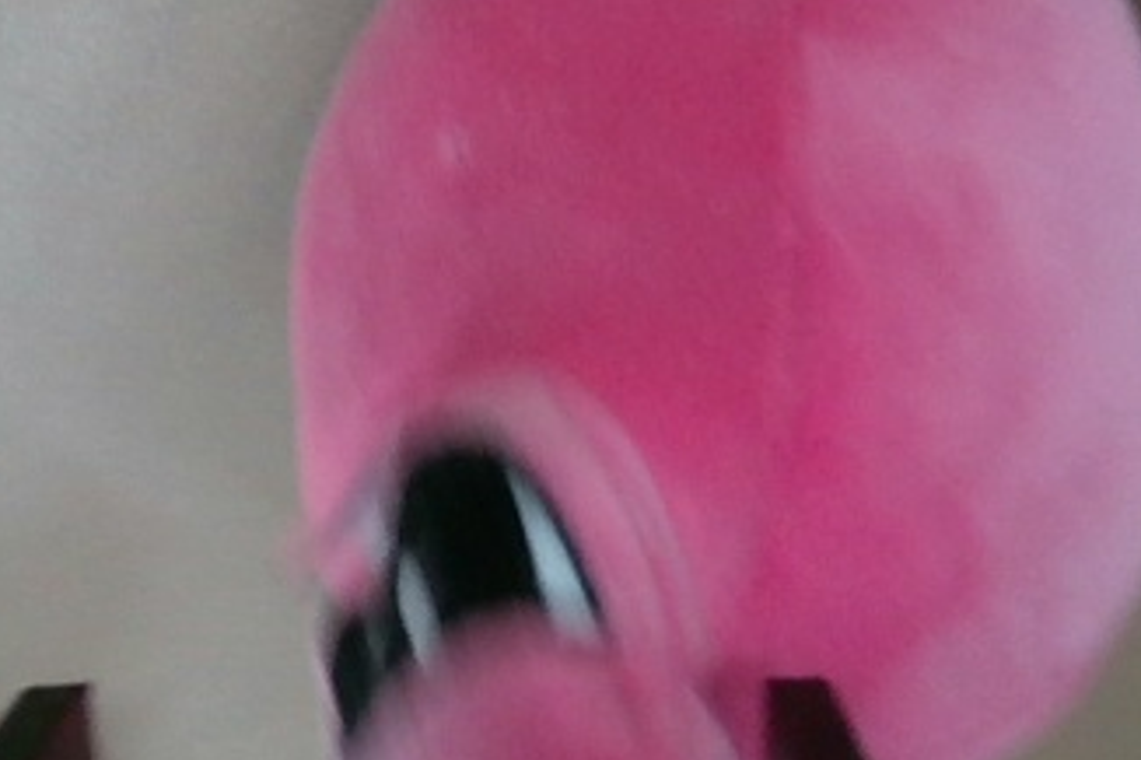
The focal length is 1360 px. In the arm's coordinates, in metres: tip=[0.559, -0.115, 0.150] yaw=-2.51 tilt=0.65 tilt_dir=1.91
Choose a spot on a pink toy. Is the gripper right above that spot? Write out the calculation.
Pink toy: pixel (747, 253)
Where the gripper would land: (430, 719)
Offset right in the picture ≈ 0.030 m
Offset up in the picture ≈ 0.045 m
Picture right, in the arm's axes = (cos(yaw), sin(yaw)) = (cos(-2.51), sin(-2.51)) = (-0.807, -0.590)
Picture up, in the arm's axes = (-sin(yaw), cos(yaw)) = (0.590, -0.807)
Move = offset right · picture right + offset up · picture up = 0.030 · (-0.807, -0.590) + 0.045 · (0.590, -0.807) = (0.002, -0.054) m
Goal = tip + move = (0.559, -0.115) + (0.002, -0.054) = (0.561, -0.169) m
Distance to move = √(0.002² + (-0.054)²) = 0.054 m
Lined up (within 0.02 m)? 0.054 ≥ 0.02, so no
